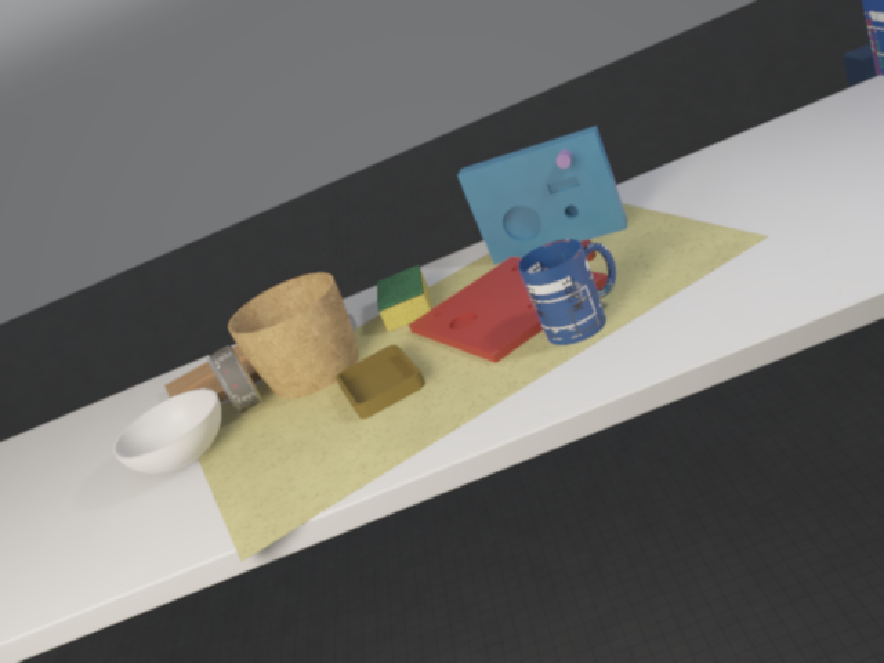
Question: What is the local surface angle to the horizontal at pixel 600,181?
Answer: 90 degrees

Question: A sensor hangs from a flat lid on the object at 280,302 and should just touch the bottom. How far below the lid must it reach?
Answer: 4 inches

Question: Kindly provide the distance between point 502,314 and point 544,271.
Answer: 6 inches

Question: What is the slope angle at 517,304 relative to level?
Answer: 0 degrees

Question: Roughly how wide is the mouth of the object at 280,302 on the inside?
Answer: 6 inches

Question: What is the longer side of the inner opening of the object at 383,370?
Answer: 4 inches

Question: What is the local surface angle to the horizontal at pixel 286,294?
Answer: 88 degrees

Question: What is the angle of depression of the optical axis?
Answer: 24 degrees

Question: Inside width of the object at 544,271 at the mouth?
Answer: 3 inches

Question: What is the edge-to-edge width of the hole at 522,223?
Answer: 2 inches

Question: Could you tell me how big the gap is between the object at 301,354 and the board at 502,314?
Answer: 3 inches

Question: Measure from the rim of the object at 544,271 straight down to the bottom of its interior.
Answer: 4 inches

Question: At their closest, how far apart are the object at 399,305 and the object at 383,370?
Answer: 3 inches

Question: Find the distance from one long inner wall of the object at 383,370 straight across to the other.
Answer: 3 inches

